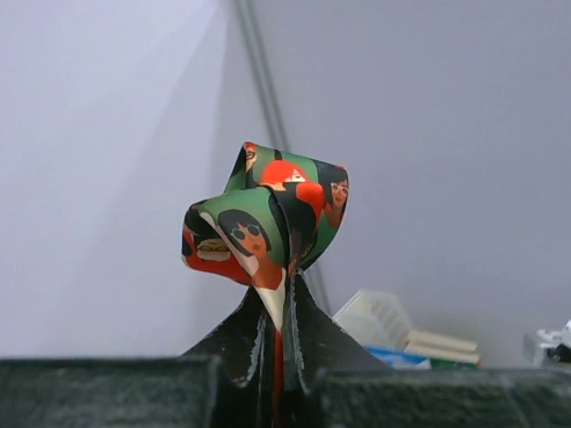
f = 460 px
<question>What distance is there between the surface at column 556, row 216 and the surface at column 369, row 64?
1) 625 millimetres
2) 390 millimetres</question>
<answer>2</answer>
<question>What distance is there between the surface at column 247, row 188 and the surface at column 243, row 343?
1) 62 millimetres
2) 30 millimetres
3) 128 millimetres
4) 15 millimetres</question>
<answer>1</answer>
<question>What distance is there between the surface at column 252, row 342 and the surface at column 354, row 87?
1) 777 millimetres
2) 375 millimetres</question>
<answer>1</answer>
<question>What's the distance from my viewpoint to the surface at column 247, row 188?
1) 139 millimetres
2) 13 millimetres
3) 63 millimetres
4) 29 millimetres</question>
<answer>1</answer>
